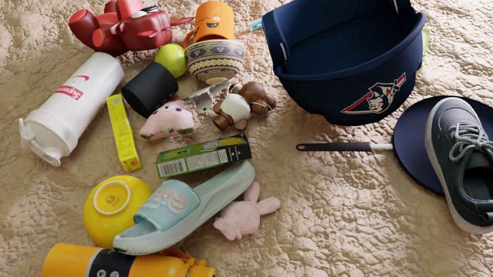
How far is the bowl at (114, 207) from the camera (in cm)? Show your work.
Opposite edges: (135, 177), (95, 244)
Physical size ≈ 12.1 cm
Size in the image = √((135 - 95)² + (244 - 177)²) = 78 px
Focal length ≈ 500 px
Depth = focal length × physical size / size in the image = 500 × 12.1 / 78 = 77.6 cm
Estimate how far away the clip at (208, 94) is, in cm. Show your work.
Opposite edges: (187, 103), (229, 80)
Physical size ≈ 8.6 cm
Size in the image = √((229 - 187)² + (103 - 80)²) = 48 px
Depth = focal length × physical size / size in the image = 500 × 8.6 / 48 = 89.6 cm
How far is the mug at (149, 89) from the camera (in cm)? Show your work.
Opposite edges: (130, 107), (170, 72)
Physical size ≈ 9.8 cm
Size in the image = √((170 - 130)² + (107 - 72)²) = 53 px
Depth = focal length × physical size / size in the image = 500 × 9.8 / 53 = 92.5 cm
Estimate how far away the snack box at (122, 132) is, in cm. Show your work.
Opposite edges: (112, 95), (132, 171)
Physical size ≈ 13.8 cm
Size in the image = √((132 - 112)² + (171 - 95)²) = 79 px
Depth = focal length × physical size / size in the image = 500 × 13.8 / 79 = 87.3 cm
